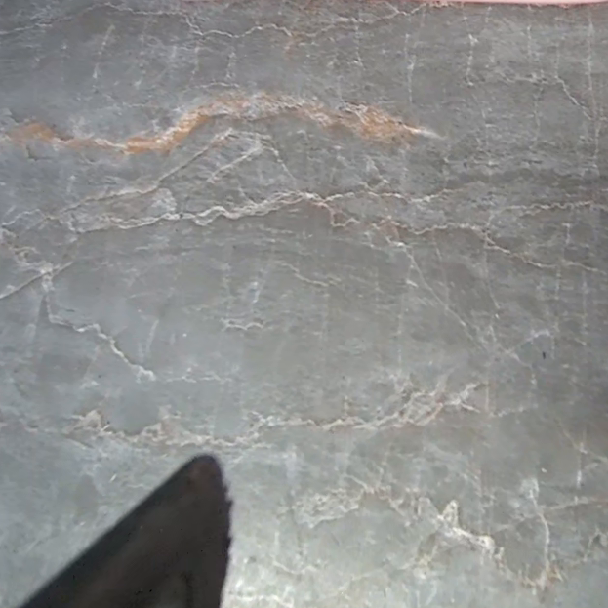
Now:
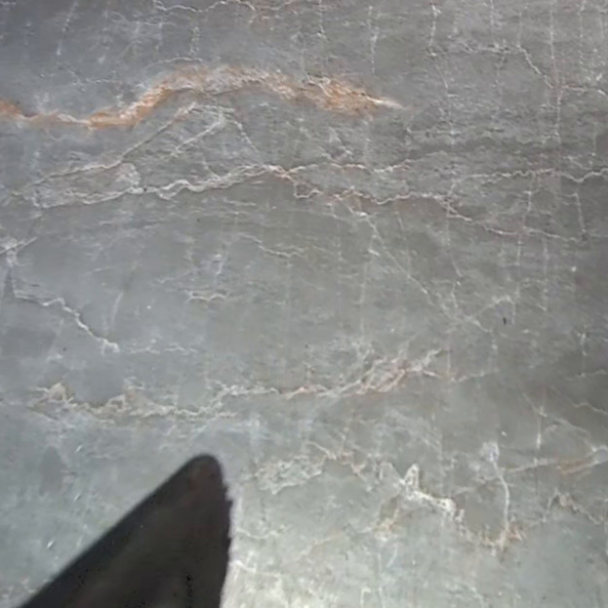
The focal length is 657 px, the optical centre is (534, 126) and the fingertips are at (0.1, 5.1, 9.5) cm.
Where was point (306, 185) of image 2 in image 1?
[343, 214]
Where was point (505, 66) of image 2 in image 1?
[542, 97]
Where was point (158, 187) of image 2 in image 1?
[194, 213]
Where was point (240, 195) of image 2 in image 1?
[276, 223]
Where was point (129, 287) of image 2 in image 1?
[164, 314]
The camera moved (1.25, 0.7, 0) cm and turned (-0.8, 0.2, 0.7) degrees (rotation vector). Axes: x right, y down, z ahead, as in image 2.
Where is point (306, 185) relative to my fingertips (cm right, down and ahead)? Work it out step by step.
Match in image 1: (343, 214)
Lens distortion: small
With the camera's turn undone = (343, 214) rotated by (0.8, -0.2, -0.7) degrees = (342, 207)
Shift in x = 342 - 306 = 36 px
Pixels from centre = 342 - 534 = -192 px
Depth = (focal length · move right - pixels from centre · move ahead) / shift = (657 · 1.25 - (-192) · 0) / 36 = (821.25 - 0) / 36 = 821.25 / 36 = 22.8 cm
Right of the camera = (x - centre x) · depth / focal length = (306 - 534) · 22.8 / 657 = -7.9 cm
Down from the camera = (y - centre y) · depth / focal length = (185 - 126) · 22.8 / 657 = 2.0 cm
From the fingertips = (right, down, depth) - fingertips = (-7.9, 2.0, 22.8) - (0.1, 5.1, 9.5) = (-8.0, -3.1, 13.3) cm
Would the fingertips close on that exact spot? no
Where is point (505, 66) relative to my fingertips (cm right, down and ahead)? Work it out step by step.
Match in image 1: (542, 97)
Lens distortion: small
With the camera's turn undone = (542, 97) rotated by (0.8, -0.2, -0.7) degrees = (539, 88)
Shift in x = 539 - 505 = 34 px
Pixels from centre = 539 - 534 = 5 px
Depth = (focal length · move right - pixels from centre · move ahead) / shift = (657 · 1.25 - 5 · 0) / 34 = (821.25 - 0) / 34 = 821.25 / 34 = 24.2 cm
Right of the camera = (x - centre x) · depth / focal length = (505 - 534) · 24.2 / 657 = -1.1 cm
Down from the camera = (y - centre y) · depth / focal length = (66 - 126) · 24.2 / 657 = -2.2 cm
From the fingertips = (right, down, depth) - fingertips = (-1.1, -2.2, 24.2) - (0.1, 5.1, 9.5) = (-1.2, -7.3, 14.7) cm
Would the fingertips close on that exact spot? no
